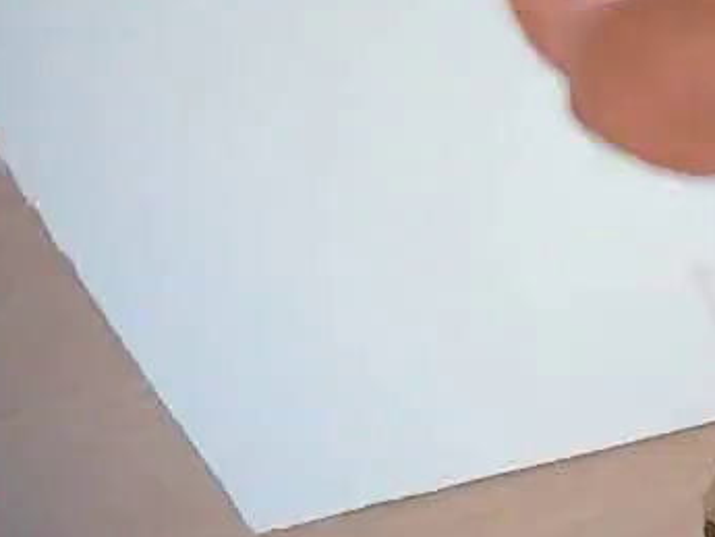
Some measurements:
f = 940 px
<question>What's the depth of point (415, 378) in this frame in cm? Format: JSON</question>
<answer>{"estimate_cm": 27.2}</answer>
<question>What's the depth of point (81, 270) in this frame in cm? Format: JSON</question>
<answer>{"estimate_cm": 28.1}</answer>
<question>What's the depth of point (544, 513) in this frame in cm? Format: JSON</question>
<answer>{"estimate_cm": 29.4}</answer>
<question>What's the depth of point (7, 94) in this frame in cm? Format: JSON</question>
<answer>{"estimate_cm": 26.9}</answer>
